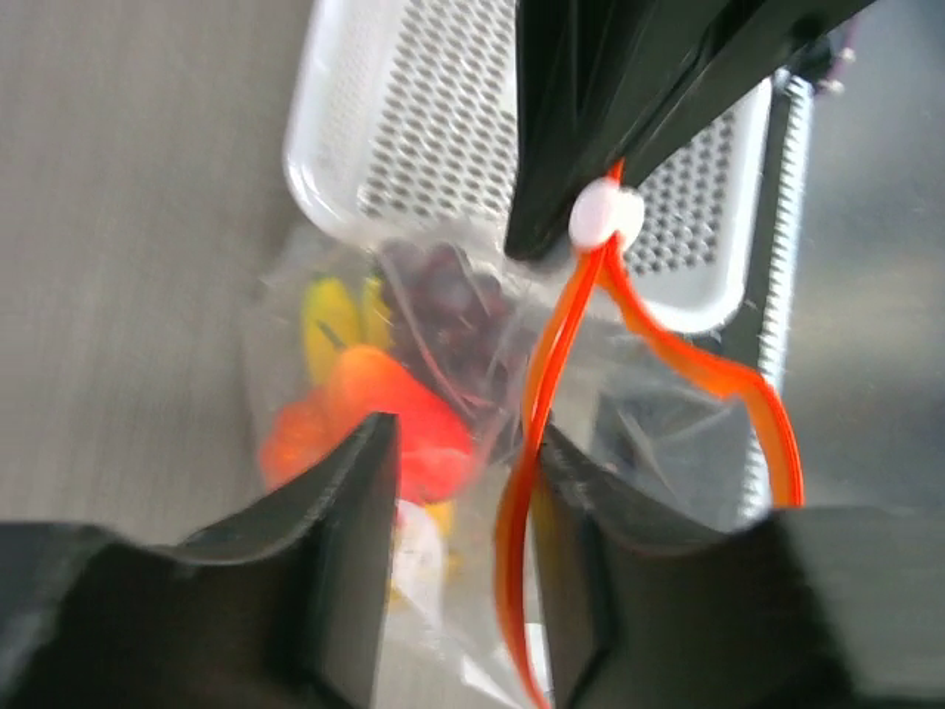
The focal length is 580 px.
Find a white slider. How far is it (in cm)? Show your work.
Position in the image: (609, 207)
Endpoints: (572, 214), (644, 214)
Size in the image = 644 − 572 = 72 px
Real size ≈ 1.7 cm
Depth = focal length × real size ÷ size in the image = 580 × 1.7 ÷ 72 = 13.7 cm
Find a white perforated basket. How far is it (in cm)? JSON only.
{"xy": [402, 133], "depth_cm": 38.4}
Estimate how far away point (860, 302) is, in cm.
52.6
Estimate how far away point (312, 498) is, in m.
0.092
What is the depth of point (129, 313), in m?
0.329
